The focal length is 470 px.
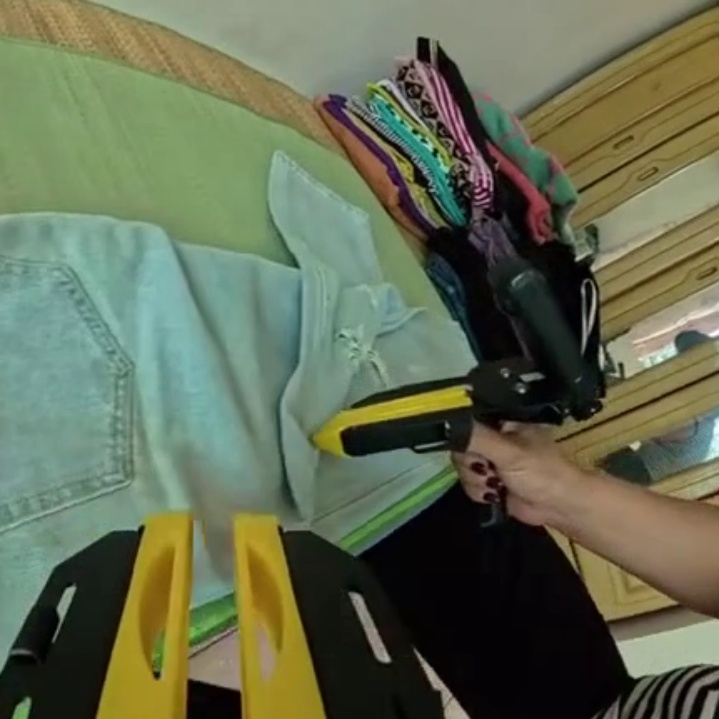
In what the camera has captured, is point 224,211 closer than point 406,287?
Yes

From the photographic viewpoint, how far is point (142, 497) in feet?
0.897

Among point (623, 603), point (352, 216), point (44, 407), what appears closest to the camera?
point (44, 407)

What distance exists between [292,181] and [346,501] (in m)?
0.643

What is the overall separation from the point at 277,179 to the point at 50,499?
0.736 meters

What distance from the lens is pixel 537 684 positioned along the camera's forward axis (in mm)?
485

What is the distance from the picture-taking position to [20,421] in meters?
0.234

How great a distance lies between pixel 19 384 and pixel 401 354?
1.999 ft

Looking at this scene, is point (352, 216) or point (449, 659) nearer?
point (449, 659)

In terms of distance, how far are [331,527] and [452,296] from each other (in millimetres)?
902

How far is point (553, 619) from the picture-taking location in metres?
0.545

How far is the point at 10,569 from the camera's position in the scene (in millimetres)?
185

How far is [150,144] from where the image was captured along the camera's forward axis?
0.598m

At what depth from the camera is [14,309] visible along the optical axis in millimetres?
263

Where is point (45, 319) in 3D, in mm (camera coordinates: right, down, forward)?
(-206, -42, 280)

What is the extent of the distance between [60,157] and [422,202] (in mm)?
1008

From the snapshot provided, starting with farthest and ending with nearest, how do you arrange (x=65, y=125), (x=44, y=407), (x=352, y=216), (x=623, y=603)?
(x=623, y=603)
(x=352, y=216)
(x=65, y=125)
(x=44, y=407)

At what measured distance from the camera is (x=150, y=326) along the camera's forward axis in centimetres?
33.9

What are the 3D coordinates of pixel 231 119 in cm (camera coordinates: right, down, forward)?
(-21.0, -48.2, 87.9)

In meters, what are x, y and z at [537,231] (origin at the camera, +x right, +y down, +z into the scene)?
(0.646, -0.486, 1.714)

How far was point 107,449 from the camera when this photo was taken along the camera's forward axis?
271mm

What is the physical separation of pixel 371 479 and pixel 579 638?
0.357 m

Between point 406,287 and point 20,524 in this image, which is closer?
point 20,524
